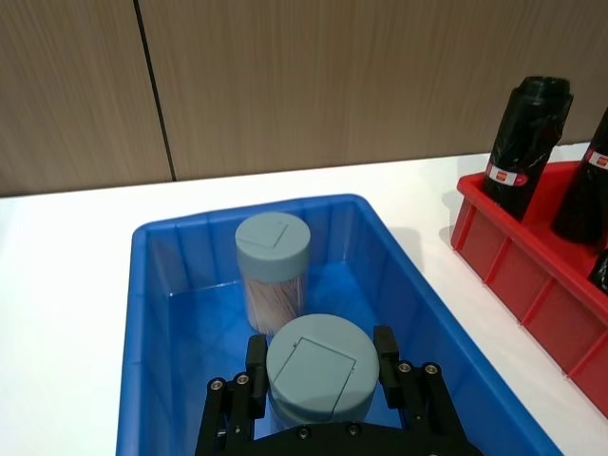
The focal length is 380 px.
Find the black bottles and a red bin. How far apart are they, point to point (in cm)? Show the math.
Black bottles: at (527, 134), depth ~ 27.2 cm
Red bin: at (531, 276), depth ~ 28.1 cm
Difference in the image plane ~ 10.6 cm
Depth difference = 28.1 - 27.2 = 0.9 cm
Straight-line distance = sqrt(difference in the image plane**2 + depth difference**2) = sqrt(10.6**2 + 0.9**2) = 10.6 cm
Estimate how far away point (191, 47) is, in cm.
37.0
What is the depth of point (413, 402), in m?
0.147
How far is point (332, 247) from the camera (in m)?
0.327
